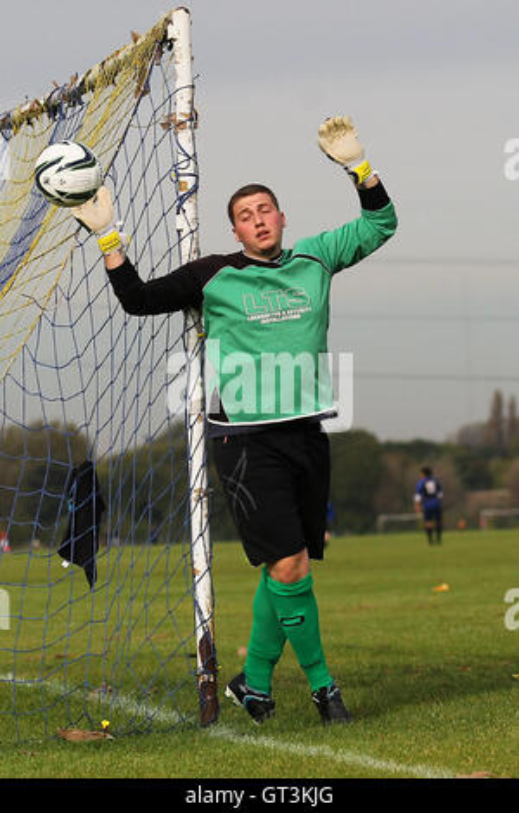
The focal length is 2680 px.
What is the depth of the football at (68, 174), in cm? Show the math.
Edges: (34, 174), (102, 174)
Actual span ≈ 28.7 cm
Apparent span = 102 − 34 = 68 px
Distance = focal length × actual span ÷ apparent span = 2680 × 28.7 ÷ 68 = 1131.1 cm
